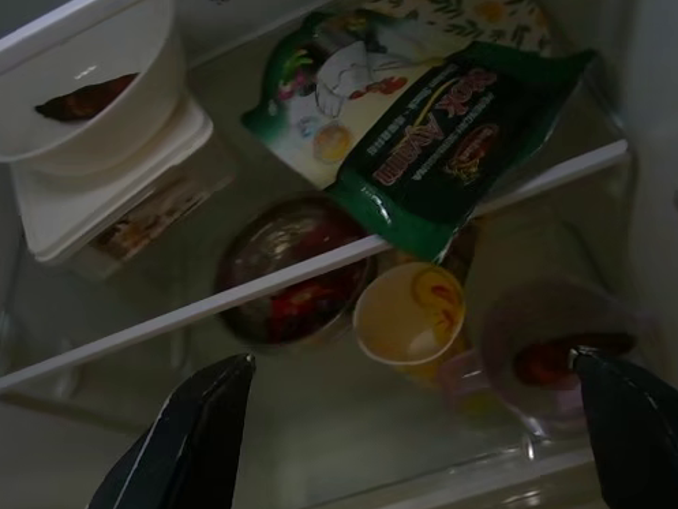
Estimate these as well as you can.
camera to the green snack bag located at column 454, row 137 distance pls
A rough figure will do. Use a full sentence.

Measured from the camera, the green snack bag located at column 454, row 137 is 0.30 m away.

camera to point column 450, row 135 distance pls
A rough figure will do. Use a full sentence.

Measured from the camera, point column 450, row 135 is 0.30 m away.

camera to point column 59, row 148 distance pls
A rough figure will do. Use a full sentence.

Measured from the camera, point column 59, row 148 is 0.33 m away.

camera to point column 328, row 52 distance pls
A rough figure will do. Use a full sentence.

Measured from the camera, point column 328, row 52 is 0.35 m away.

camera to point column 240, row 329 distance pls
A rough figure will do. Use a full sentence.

Measured from the camera, point column 240, row 329 is 0.52 m away.

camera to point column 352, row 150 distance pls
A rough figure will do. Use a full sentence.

Measured from the camera, point column 352, row 150 is 0.32 m away.

